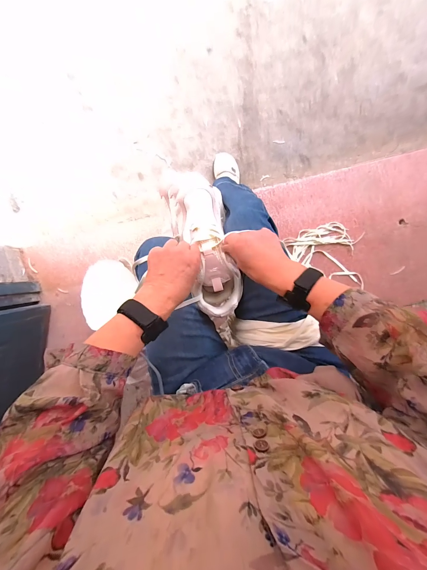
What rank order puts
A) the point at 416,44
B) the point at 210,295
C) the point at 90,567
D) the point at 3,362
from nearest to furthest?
the point at 90,567 → the point at 210,295 → the point at 3,362 → the point at 416,44

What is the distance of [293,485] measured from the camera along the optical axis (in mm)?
166

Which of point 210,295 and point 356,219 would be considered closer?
point 210,295

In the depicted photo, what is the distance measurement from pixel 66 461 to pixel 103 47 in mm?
1329

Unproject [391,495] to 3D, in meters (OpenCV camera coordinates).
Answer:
(0.107, 0.127, 0.147)

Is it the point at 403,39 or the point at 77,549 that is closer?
the point at 77,549

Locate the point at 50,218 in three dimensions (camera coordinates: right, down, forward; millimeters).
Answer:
(-599, -242, 921)

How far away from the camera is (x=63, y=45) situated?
990mm

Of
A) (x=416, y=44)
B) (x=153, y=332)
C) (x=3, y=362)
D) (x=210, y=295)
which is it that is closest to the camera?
(x=153, y=332)

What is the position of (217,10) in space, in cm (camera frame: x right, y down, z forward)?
(1.7, -99.3, 91.1)

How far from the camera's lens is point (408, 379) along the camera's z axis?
0.23 metres

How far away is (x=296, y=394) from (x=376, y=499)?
0.11 meters

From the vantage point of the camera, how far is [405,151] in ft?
2.71

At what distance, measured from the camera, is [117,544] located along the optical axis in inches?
5.75

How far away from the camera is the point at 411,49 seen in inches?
32.62

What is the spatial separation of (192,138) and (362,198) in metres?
0.63

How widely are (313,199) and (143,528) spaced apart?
0.92 metres

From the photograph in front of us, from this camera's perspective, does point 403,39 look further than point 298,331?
Yes

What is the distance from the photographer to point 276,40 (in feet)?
2.90

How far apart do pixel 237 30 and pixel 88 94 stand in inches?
23.25

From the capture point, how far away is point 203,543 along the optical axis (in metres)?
0.14

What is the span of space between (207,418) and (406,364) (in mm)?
205

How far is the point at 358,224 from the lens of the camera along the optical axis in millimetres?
854
